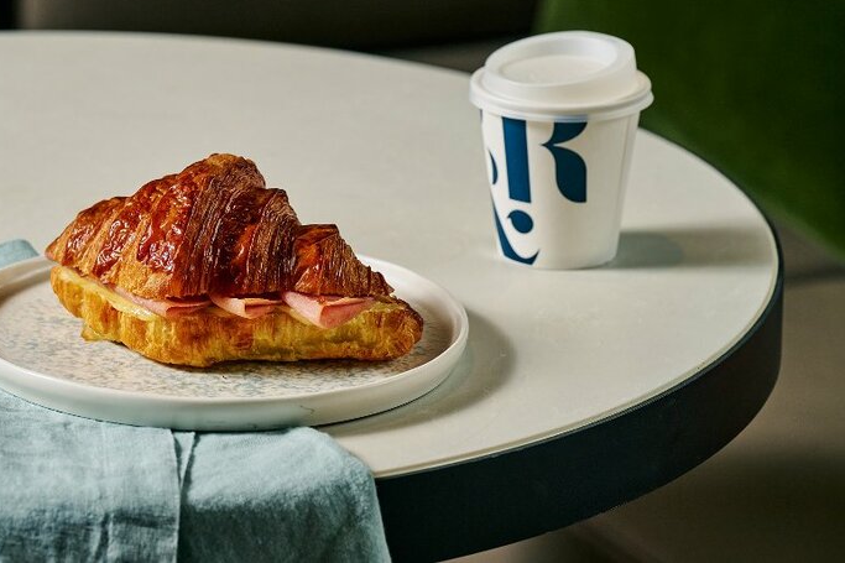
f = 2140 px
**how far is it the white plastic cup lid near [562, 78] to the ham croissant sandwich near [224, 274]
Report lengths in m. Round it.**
Best guess: 0.24 m.

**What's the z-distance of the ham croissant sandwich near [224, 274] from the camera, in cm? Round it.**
Estimated at 84 cm.

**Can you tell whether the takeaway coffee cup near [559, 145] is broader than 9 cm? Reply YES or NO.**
NO

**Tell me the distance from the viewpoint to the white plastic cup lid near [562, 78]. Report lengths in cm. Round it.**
I'd say 100 cm.

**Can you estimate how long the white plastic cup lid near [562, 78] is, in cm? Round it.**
Probably 8 cm.

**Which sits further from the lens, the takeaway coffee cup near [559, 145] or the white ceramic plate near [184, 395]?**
The takeaway coffee cup, by depth.

